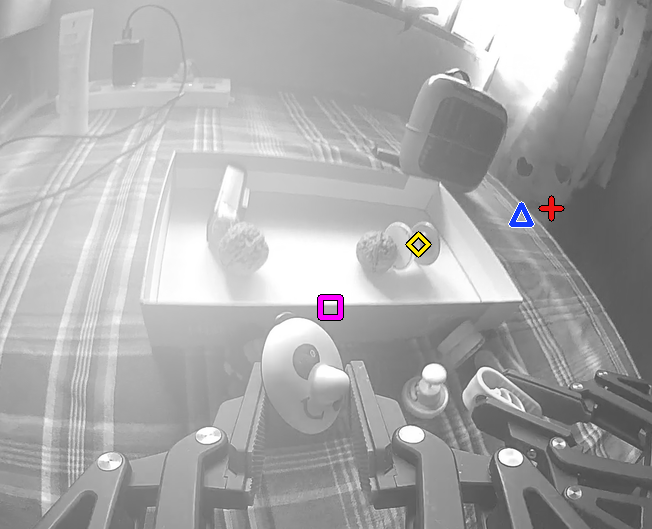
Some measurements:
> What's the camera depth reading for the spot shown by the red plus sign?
807 mm.
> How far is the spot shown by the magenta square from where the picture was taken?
154 mm.
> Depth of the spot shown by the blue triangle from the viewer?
439 mm.
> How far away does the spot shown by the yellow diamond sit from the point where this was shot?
233 mm.
